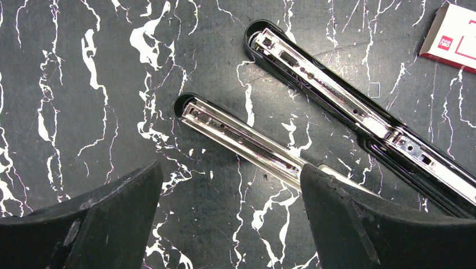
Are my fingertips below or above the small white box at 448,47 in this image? Below.
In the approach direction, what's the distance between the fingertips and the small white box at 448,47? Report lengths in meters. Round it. 0.10 m.
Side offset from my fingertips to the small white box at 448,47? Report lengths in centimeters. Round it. 18 cm to the right.
